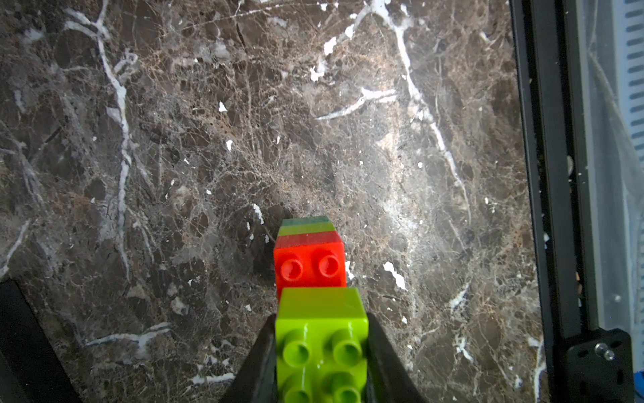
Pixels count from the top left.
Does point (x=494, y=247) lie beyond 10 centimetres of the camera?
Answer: yep
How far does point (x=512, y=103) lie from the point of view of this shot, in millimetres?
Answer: 201 millimetres
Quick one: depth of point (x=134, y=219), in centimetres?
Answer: 18.6 centimetres
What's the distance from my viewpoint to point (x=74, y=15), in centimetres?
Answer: 17.0 centimetres
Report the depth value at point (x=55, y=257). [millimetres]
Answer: 184 millimetres
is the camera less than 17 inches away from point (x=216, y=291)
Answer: yep
